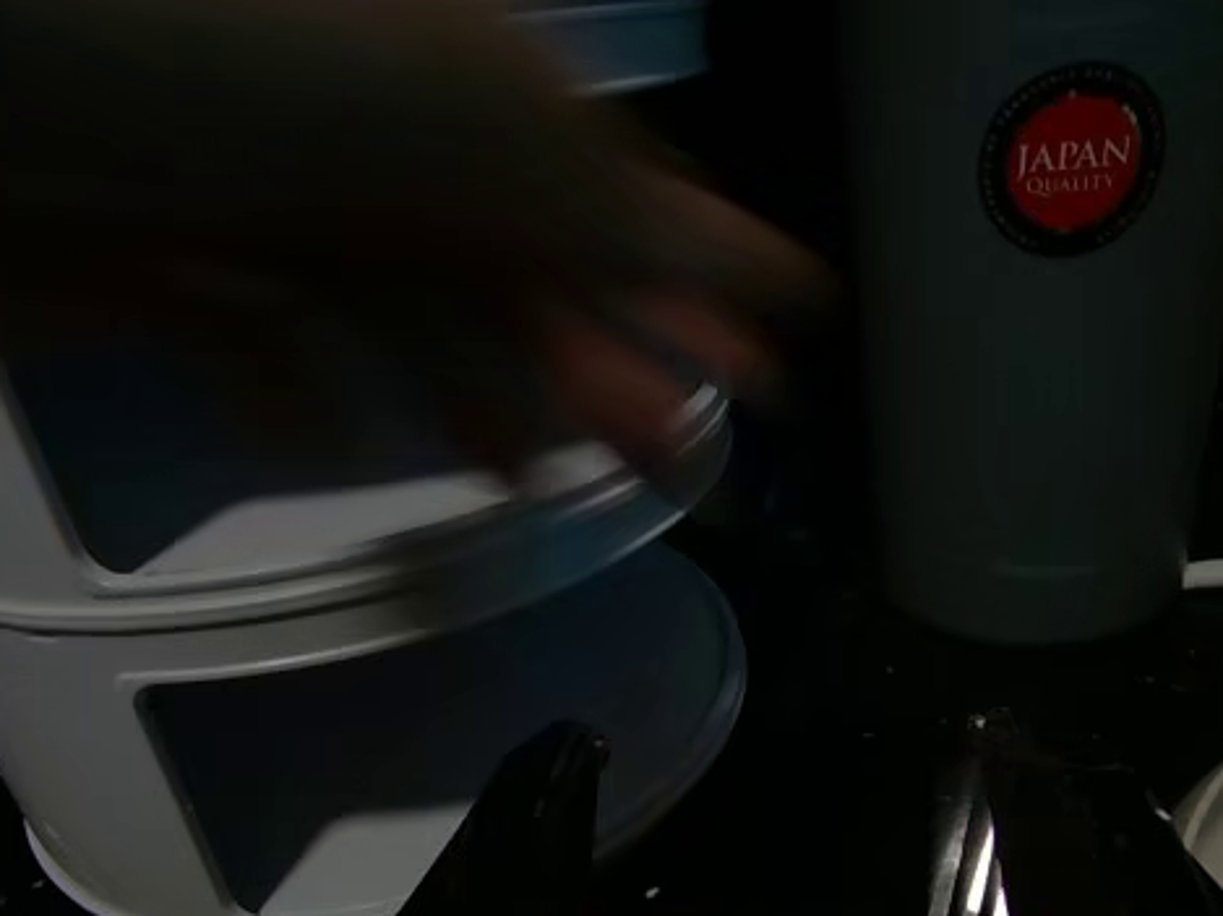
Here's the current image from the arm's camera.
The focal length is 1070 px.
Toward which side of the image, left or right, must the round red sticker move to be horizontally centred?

left

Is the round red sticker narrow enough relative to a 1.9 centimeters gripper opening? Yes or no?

no

